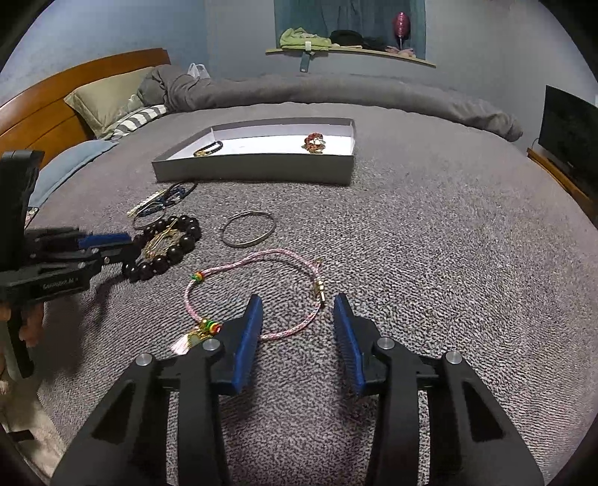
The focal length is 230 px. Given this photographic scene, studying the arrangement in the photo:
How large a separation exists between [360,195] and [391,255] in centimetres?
9.3

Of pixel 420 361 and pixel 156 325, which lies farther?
pixel 156 325

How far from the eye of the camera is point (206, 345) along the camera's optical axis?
2.94 inches

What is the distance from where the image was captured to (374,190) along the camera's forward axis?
233 millimetres

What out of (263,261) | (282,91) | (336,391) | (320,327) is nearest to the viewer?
(336,391)

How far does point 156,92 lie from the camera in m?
0.84

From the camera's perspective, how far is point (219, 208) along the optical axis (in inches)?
8.93

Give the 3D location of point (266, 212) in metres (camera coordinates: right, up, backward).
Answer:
(-0.028, 0.030, -0.214)

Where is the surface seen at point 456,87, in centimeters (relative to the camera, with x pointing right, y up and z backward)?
(156.2, 153.2, -140.8)

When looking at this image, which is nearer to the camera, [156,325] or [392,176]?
[156,325]

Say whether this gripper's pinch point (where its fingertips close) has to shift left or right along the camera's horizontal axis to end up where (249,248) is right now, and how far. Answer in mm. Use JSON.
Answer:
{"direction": "left", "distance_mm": 38}

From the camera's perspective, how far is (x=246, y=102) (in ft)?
2.47

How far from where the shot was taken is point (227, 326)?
3.57 inches

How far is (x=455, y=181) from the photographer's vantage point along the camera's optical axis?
250 mm

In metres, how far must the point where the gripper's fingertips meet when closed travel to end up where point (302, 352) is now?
0.03

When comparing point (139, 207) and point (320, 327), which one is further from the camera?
point (139, 207)

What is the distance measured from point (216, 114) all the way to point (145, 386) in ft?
2.81

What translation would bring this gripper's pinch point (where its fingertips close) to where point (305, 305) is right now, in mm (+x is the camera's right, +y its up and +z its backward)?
(4, 1, -2)

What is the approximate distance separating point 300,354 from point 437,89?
3.195ft

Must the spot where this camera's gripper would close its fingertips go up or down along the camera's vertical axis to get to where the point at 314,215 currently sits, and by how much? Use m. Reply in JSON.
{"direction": "up", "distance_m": 0.063}

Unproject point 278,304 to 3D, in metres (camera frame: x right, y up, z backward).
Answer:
(-0.010, -0.035, -0.133)

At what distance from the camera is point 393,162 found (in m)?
0.30

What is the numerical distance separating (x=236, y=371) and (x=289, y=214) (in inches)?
6.34

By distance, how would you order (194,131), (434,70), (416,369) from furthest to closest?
(434,70), (194,131), (416,369)

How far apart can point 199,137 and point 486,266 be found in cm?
49.0

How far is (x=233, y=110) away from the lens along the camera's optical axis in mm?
704

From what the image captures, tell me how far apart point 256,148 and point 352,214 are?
24.4cm
